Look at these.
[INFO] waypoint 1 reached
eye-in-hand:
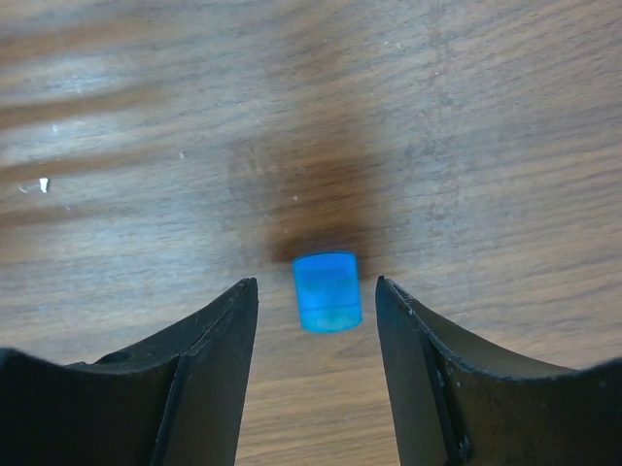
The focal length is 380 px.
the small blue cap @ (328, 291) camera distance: 15.5cm
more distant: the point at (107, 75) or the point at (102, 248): The point at (102, 248)
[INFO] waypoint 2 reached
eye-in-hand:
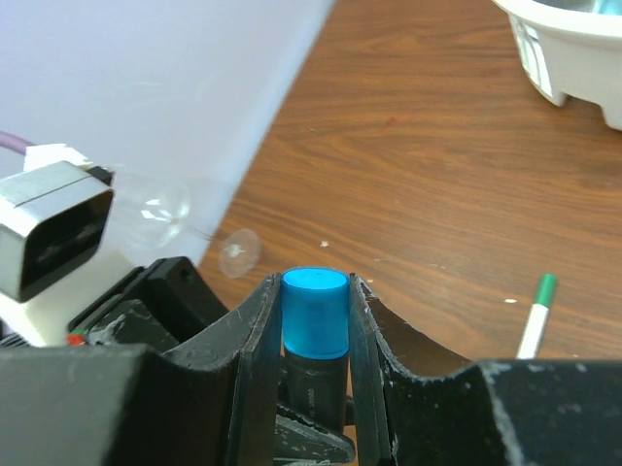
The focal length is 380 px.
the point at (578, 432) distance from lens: 3.0cm
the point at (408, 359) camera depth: 7.2cm
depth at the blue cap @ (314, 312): 13.9cm
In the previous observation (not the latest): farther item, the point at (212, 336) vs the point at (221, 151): The point at (221, 151)
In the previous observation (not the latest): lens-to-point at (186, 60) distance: 13.2cm
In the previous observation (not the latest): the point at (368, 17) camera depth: 12.8cm
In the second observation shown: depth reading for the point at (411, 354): 7.6cm
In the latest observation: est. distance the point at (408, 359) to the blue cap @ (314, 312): 7.0cm
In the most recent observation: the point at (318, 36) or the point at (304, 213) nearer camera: The point at (304, 213)
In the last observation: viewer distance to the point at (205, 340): 8.4cm
